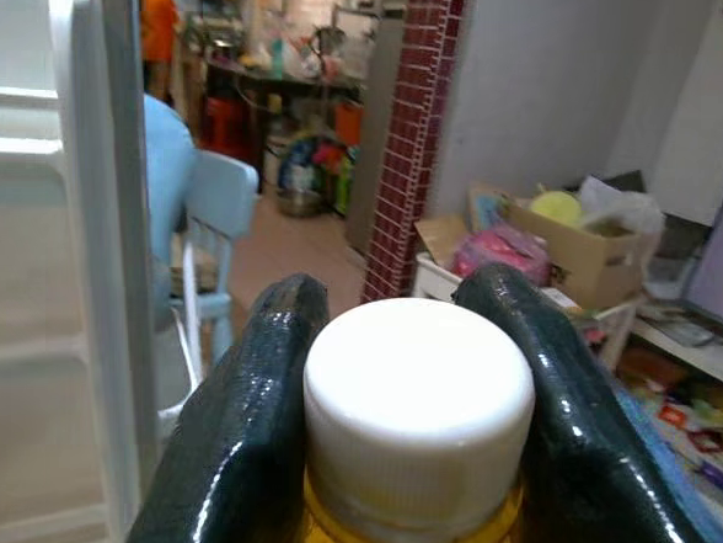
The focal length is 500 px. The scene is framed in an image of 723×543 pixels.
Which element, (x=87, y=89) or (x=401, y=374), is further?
(x=87, y=89)

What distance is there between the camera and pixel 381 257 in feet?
5.042

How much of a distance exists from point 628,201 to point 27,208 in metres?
1.213

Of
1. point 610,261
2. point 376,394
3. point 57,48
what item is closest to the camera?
point 376,394

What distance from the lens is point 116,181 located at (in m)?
0.489

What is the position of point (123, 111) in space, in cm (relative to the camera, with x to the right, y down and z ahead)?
(-23.4, -15.7, 48.2)

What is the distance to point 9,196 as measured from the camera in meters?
0.437

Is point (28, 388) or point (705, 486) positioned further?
point (705, 486)

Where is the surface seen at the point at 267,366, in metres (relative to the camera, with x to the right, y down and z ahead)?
(-0.012, 0.012, 0.066)

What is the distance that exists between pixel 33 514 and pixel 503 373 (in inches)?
27.90

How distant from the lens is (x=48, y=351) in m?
0.511

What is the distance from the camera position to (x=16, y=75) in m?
0.418

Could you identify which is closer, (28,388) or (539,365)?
(539,365)

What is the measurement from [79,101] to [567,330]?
1.544 feet

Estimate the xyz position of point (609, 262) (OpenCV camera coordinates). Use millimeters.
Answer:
(576, -20, 1154)

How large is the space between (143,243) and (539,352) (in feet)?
1.835

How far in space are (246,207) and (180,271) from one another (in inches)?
11.22

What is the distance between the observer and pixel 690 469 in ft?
4.196

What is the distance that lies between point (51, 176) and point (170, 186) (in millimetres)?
487

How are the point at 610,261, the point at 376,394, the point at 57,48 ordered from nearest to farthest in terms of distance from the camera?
1. the point at 376,394
2. the point at 57,48
3. the point at 610,261

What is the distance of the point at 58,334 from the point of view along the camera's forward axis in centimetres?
51.6

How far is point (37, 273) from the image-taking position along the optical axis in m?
0.489

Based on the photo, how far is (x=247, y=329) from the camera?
2.95 inches
